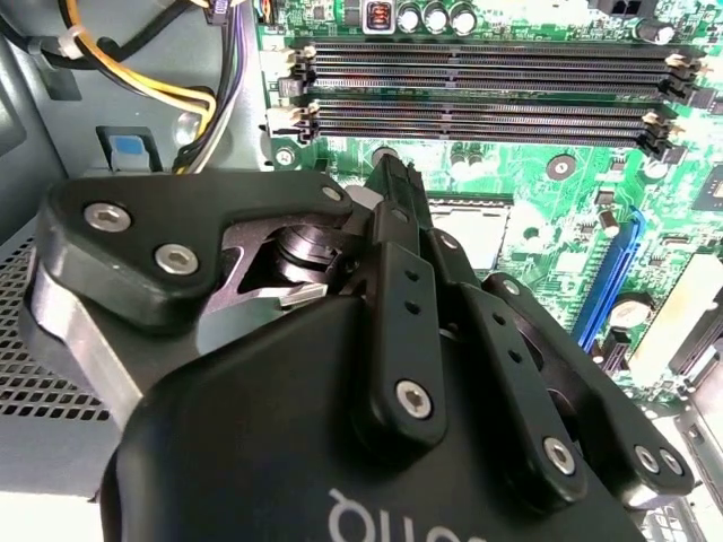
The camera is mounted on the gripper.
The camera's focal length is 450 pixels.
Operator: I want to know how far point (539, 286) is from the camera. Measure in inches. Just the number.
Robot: 9.2
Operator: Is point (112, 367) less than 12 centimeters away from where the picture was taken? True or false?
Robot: True
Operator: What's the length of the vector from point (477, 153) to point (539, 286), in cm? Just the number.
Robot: 8.6
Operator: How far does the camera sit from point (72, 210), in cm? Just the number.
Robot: 7.1
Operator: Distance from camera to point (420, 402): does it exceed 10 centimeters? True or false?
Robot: False
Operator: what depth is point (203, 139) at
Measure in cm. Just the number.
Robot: 17.3
